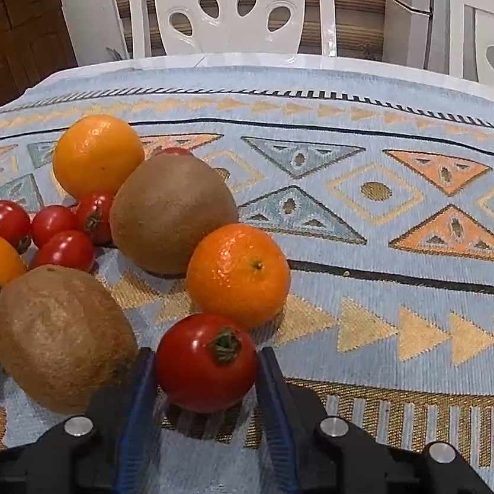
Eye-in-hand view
Input: width of the red tomato seen at [205, 362], in millimeters? Reply in plain English.
Output: My estimate is 33 millimetres.
Input: Based on this photo, what's the distance between the red tomato seen at [205, 362] and the large orange seen at [238, 270], in millimeters? Reply in plain English.
Output: Roughly 38 millimetres.
Input: Give me the range from the camera to the red tomato seen at [205, 362]. Measure in millimeters. Reply in plain English.
Output: Looks like 111 millimetres.
